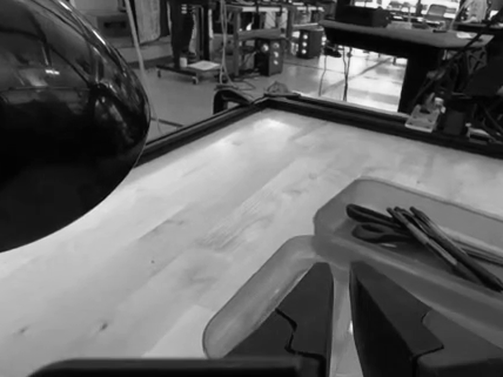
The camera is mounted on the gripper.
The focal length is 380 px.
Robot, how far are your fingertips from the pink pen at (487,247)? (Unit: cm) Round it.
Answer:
That's about 33 centimetres.
